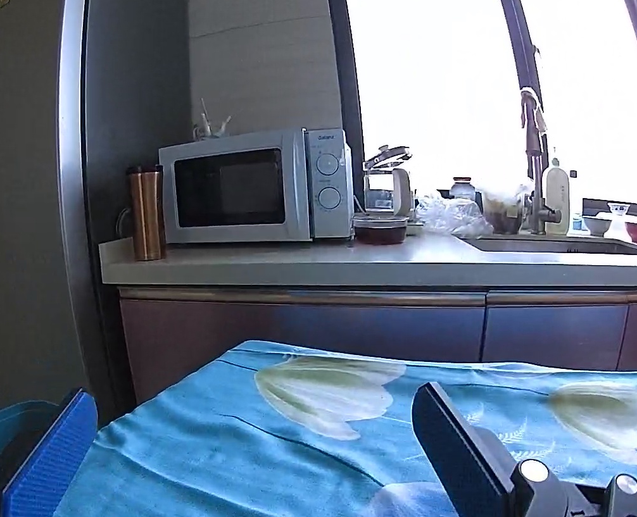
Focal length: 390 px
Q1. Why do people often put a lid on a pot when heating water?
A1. A lid traps heat and steam, so the water boils faster.

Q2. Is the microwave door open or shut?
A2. Shut

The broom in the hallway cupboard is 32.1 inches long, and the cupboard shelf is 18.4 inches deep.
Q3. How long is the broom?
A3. 32.1 inches

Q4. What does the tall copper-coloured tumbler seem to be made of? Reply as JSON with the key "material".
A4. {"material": "metal"}

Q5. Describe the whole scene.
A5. This is a kitchen with a counter under a bright window, holding a microwave, a tumbler, various containers and a sink with a tap. In front of the counter is a surface covered with a blue floral cloth. Parts of a gripper show at the bottom of the view.

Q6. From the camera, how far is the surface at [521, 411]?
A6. ~319mm

